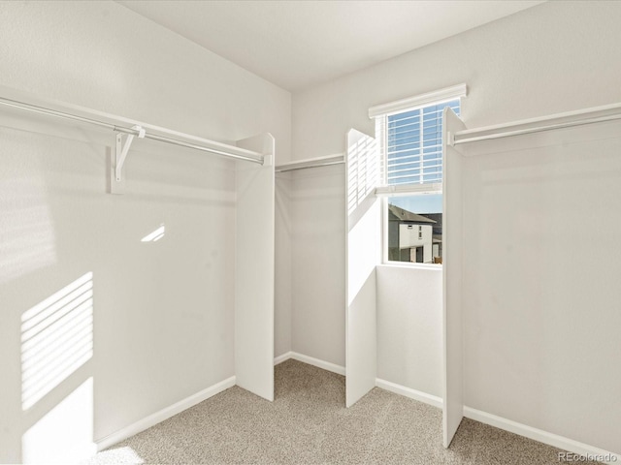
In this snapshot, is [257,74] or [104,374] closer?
[104,374]

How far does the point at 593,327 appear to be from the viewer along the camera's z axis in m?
1.82

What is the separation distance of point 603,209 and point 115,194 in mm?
2659

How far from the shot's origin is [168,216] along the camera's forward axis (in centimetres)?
221

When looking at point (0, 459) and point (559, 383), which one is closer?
point (0, 459)

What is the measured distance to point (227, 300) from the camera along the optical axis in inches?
103

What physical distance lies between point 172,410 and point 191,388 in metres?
0.18

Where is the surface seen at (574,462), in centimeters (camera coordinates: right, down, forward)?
(140, 122, 180)

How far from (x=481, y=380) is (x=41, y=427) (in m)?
2.48

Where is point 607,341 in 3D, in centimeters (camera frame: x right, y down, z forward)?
(156, 57, 178)

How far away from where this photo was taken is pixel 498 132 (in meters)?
2.00

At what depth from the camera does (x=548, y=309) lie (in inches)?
76.8

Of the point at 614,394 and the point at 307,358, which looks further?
the point at 307,358

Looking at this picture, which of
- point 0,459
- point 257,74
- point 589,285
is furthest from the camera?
point 257,74

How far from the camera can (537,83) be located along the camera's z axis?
198 centimetres

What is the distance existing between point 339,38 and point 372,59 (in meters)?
0.39

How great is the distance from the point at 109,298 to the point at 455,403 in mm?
2131

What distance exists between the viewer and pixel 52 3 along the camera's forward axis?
1.70 m

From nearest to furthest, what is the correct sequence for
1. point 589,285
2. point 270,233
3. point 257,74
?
point 589,285, point 270,233, point 257,74

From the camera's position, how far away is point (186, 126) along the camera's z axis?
2.33 meters

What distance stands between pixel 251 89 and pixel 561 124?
2.17 meters

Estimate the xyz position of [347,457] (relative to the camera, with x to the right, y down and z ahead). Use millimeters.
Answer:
(201, 1214, 1827)

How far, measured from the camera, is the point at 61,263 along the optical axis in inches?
68.4
